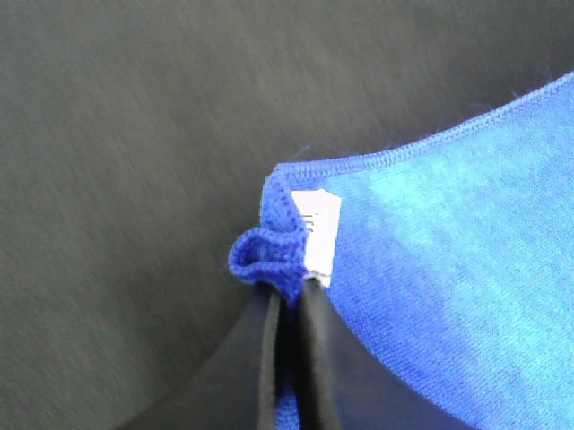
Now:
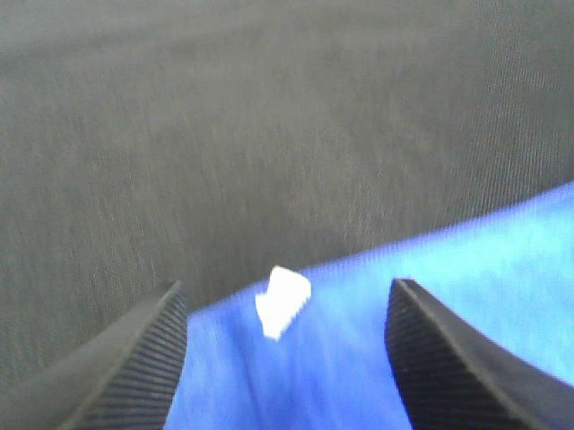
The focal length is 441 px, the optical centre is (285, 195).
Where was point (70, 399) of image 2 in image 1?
on the gripper
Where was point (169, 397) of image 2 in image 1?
on the gripper
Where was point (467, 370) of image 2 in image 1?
on the gripper
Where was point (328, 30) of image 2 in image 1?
out of view
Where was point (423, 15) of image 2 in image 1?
out of view
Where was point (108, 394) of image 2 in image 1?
on the gripper
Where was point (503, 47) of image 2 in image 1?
out of view
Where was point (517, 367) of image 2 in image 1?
on the gripper
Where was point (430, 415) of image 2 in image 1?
on the gripper
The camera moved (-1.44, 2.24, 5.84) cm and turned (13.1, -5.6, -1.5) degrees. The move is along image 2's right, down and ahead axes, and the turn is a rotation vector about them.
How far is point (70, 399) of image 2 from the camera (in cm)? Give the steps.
Same point in image 1: it moves with the camera, so can't triangulate
Depth: about 6.6 cm
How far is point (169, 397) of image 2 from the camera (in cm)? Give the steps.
Same point in image 1: it moves with the camera, so can't triangulate
Depth: about 10.6 cm
